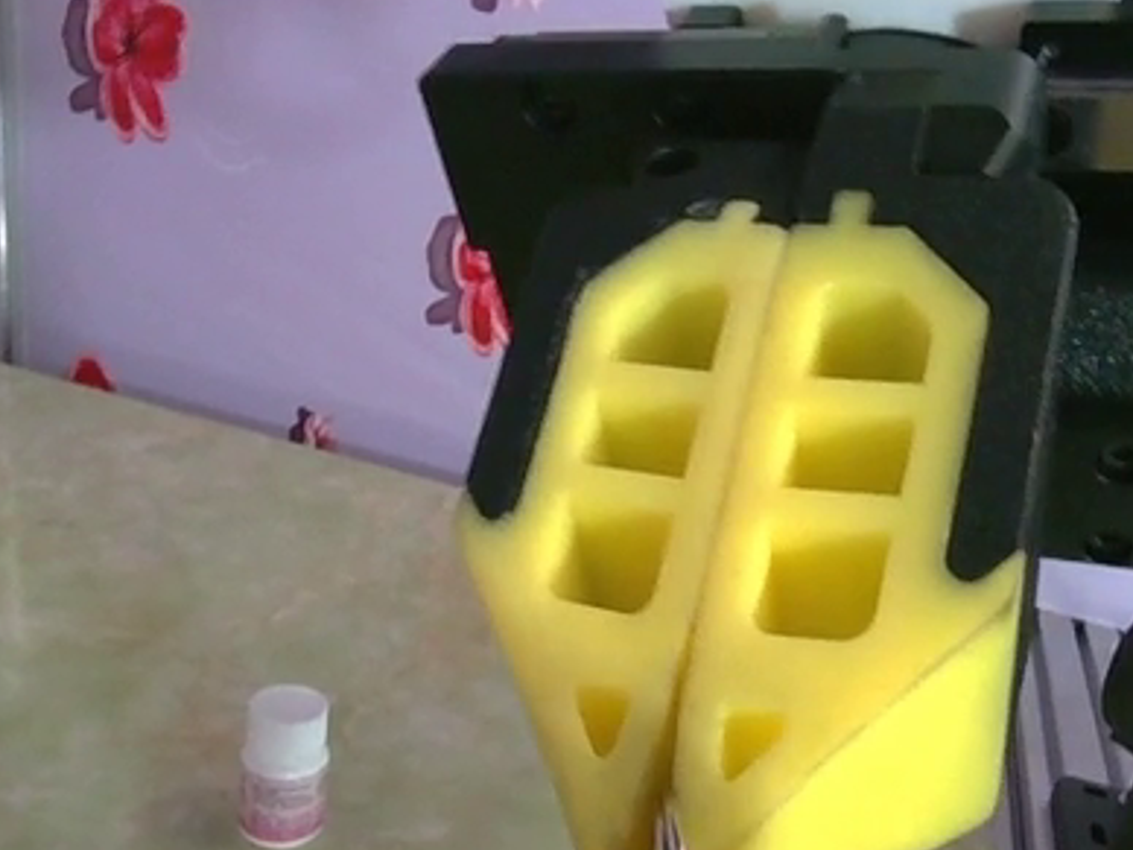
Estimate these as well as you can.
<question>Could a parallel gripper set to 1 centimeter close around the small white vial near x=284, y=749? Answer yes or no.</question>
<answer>No.</answer>
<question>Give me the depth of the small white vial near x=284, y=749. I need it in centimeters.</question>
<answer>37.9 centimeters.</answer>
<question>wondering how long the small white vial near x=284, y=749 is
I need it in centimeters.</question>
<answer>5.6 centimeters.</answer>
